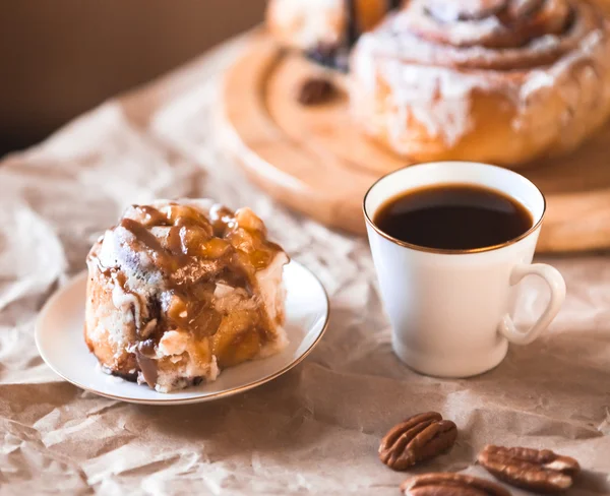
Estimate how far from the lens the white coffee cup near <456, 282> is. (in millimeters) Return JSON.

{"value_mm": 426}

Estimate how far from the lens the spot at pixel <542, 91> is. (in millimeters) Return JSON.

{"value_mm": 531}

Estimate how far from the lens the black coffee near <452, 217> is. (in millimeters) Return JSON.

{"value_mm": 450}

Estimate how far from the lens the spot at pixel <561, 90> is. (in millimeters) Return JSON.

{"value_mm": 535}

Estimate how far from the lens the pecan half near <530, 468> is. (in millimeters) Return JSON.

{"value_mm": 397}

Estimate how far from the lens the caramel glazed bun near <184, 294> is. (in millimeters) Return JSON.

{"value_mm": 420}

